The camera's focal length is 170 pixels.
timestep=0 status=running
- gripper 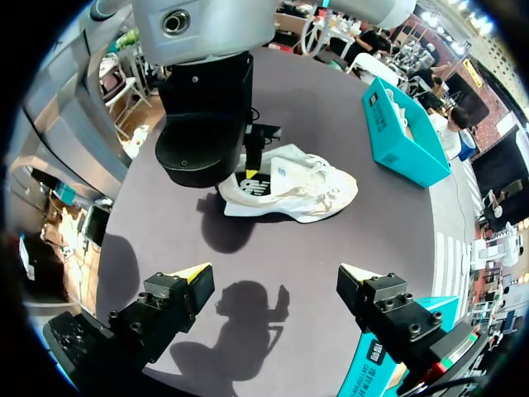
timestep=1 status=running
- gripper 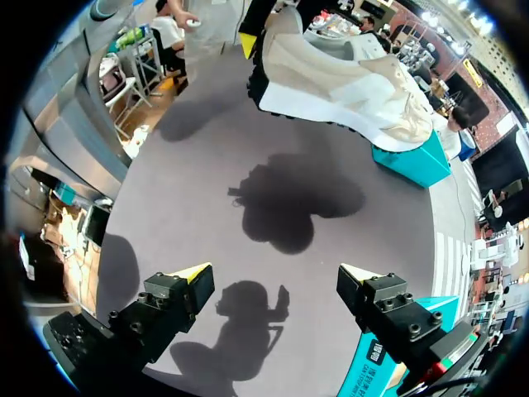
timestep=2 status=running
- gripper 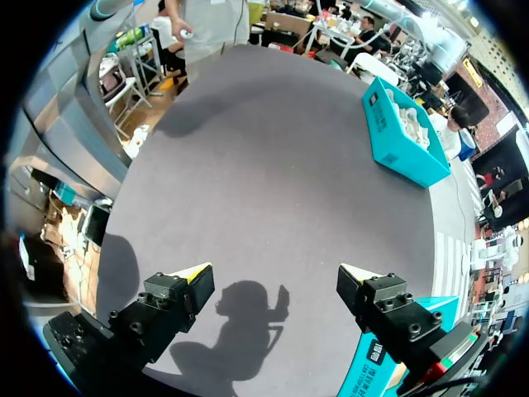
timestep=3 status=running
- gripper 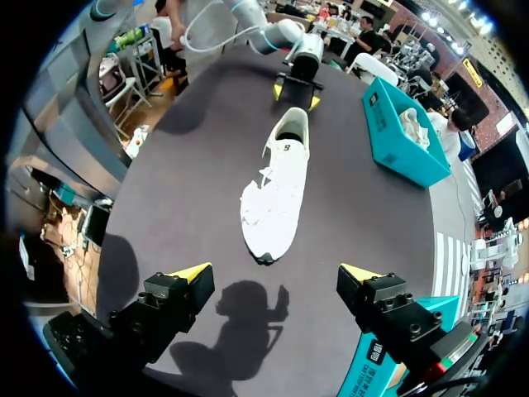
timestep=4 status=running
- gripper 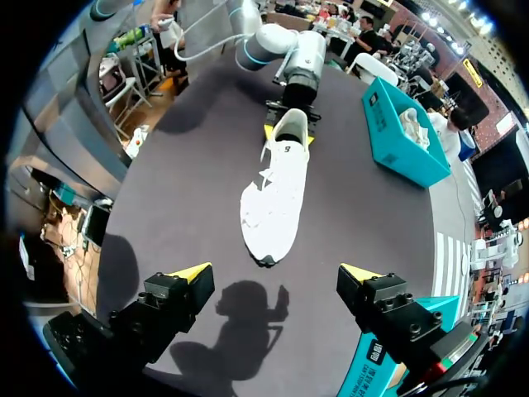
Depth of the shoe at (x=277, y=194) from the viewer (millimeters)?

276 millimeters.

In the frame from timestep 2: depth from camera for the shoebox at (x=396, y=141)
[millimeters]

364 millimeters.

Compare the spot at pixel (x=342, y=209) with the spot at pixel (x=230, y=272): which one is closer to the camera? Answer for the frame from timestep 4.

The spot at pixel (x=230, y=272).

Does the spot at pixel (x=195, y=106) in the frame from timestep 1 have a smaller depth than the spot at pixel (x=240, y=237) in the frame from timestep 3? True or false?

False.

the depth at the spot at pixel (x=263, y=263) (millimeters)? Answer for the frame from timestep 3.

313 millimeters.

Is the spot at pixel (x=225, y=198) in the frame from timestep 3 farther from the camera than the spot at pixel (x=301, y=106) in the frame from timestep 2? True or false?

False.

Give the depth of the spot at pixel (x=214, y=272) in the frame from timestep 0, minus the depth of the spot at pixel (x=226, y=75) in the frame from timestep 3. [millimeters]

-189 millimeters.

